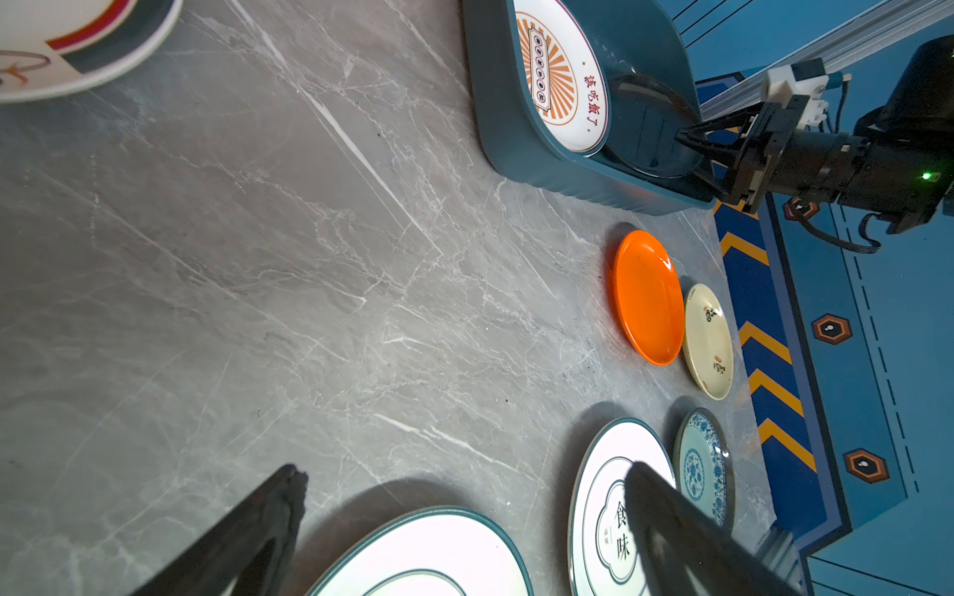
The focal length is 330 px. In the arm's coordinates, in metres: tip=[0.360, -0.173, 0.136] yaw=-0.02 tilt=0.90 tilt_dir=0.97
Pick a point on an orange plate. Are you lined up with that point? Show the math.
Orange plate: at (647, 292)
Where the gripper would land if lowered vertically: (338, 434)
Gap right in the picture ≈ 0.364 m
Gap up in the picture ≈ 0.128 m
Picture right, in the arm's axes = (cos(yaw), sin(yaw)) = (cos(-0.02), sin(-0.02)) = (1.000, -0.020)
Picture up, in the arm's axes = (-sin(yaw), cos(yaw)) = (0.020, 1.000)
Move = gap right × picture right + gap up × picture up = 0.364 × (1.000, -0.020) + 0.128 × (0.020, 1.000) = (0.367, 0.121) m
Target = tip + move = (0.360, -0.173) + (0.367, 0.121) = (0.727, -0.052) m
Length of the move = √(0.367² + 0.121²) = 0.386 m
Lined up (within 0.02 m)? 0.386 ≥ 0.02, so no
